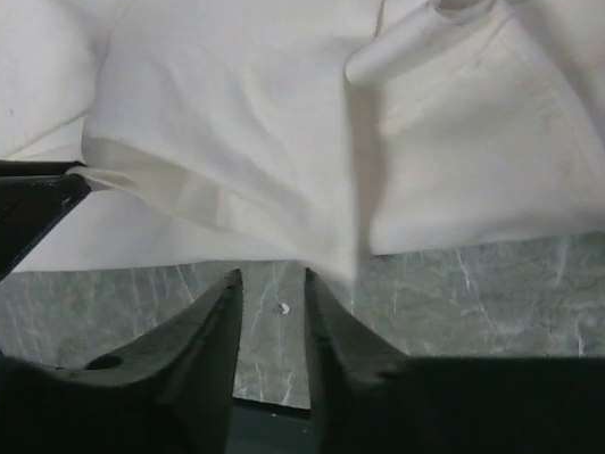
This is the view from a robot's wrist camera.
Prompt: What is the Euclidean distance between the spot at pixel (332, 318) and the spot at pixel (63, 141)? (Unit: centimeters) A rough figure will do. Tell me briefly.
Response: Estimated: 35cm.

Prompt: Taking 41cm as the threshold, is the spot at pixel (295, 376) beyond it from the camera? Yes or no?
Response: no

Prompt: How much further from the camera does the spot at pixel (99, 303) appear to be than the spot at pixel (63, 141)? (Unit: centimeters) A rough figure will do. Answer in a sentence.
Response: It's 6cm deeper.

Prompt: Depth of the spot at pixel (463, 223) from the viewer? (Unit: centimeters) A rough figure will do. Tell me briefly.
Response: Looks like 19cm.

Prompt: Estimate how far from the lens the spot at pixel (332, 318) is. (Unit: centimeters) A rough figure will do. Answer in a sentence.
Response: It's roughly 10cm from the lens.

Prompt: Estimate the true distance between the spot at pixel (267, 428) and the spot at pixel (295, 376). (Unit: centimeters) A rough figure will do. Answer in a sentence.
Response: It's about 6cm.

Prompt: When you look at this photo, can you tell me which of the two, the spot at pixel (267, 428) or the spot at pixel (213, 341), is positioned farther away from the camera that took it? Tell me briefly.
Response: the spot at pixel (267, 428)

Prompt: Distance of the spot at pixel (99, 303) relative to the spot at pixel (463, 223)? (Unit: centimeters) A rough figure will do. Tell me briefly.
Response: 37cm or so.

